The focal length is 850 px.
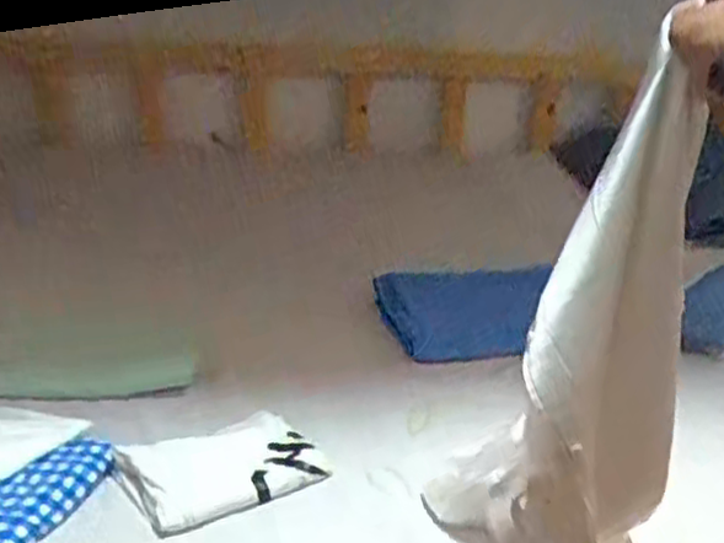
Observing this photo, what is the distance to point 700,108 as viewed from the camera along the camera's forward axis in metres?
0.605

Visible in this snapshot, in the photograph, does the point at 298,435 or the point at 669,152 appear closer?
the point at 669,152

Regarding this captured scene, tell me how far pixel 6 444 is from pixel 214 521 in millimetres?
207

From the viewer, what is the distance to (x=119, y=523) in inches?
31.14

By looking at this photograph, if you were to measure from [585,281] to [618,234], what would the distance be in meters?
0.044

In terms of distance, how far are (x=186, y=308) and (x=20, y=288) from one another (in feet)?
0.573

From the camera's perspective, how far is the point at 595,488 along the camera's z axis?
2.319ft

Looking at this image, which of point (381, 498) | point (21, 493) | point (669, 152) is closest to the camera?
point (669, 152)

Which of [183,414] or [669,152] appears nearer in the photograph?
[669,152]

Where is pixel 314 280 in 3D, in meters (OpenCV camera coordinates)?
(-0.055, 0.011, 0.994)

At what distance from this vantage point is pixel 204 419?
937 mm

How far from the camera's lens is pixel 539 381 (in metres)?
0.655

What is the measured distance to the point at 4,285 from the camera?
777 mm

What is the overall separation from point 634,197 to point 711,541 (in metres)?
0.484

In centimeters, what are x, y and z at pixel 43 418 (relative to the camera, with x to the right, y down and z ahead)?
(-30.8, 14.2, 83.9)

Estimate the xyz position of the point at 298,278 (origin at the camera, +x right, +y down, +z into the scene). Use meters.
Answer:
(-0.072, 0.008, 0.968)

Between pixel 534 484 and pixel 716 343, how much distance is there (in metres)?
0.516

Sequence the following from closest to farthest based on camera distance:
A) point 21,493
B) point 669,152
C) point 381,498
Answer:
point 669,152
point 21,493
point 381,498

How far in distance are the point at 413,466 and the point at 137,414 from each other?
0.290 m

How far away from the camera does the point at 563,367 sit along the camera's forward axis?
0.651 metres

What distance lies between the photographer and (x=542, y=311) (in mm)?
653

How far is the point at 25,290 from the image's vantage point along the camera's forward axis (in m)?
0.809

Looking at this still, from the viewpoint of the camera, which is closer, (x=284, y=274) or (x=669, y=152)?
(x=669, y=152)
